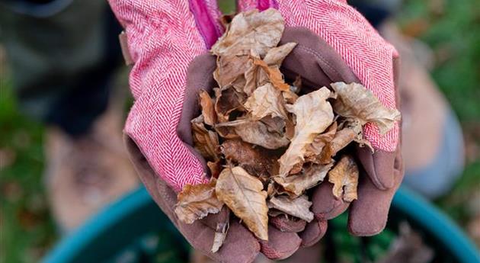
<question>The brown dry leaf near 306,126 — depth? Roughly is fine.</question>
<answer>Around 72 cm.</answer>
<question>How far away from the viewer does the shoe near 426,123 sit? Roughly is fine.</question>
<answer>Around 124 cm.</answer>
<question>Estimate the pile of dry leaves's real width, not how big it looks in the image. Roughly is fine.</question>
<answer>Around 12 cm.</answer>
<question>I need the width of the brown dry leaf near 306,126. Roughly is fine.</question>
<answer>Around 3 cm.</answer>
